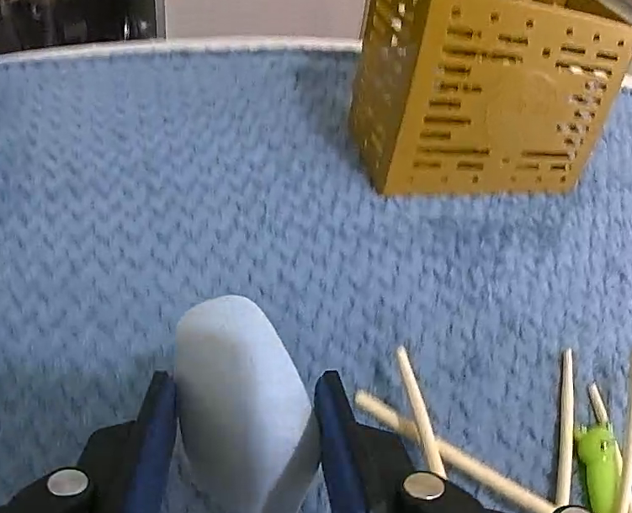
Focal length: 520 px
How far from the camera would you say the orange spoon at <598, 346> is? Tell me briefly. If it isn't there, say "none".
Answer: none
How far into the scene is the holder at <488, 77>, counting from the camera? Use a full sentence. If it isn't there, say "none".
Answer: From the lens, the holder at <488, 77> is about 25.1 centimetres away.
